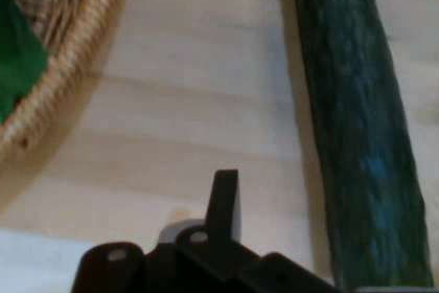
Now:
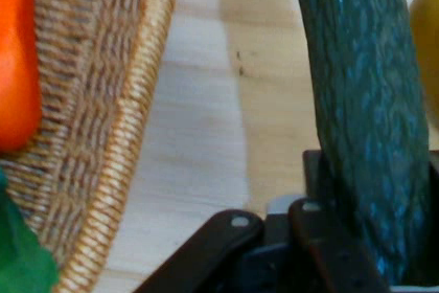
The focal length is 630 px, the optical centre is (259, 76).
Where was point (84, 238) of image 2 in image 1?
out of view
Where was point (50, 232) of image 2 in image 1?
[52, 37]
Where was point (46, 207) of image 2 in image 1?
[47, 15]
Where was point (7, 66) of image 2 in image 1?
out of view
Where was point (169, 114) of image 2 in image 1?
out of view
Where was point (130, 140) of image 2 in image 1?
out of view
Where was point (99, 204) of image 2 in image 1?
out of view
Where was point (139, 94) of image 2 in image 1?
out of view
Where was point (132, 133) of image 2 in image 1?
out of view
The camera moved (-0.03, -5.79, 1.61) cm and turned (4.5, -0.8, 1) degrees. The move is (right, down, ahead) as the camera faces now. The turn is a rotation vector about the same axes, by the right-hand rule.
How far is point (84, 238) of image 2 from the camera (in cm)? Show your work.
In image 1: out of view, so can't triangulate
Depth by eye ≈ 19.6 cm
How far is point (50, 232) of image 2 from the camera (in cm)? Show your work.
In image 1: (52, 37)
Lens distortion: small
Corrected for the turn = (52, 37) rotated by (-4.5, 0.8, -1) degrees = (62, 90)
Shift in y = 90 − 232 = -142 px
Pixels from centre = 90 − 76 = 14 px
Depth = (focal length × move down − pixels from centre × move ahead) ÷ shift = (630 × (-5.79) − 14 × 1.61) ÷ (-142) = (-3647.7 − 22.54) ÷ (-142) = -3670.24 ÷ (-142) = 25.8 cm
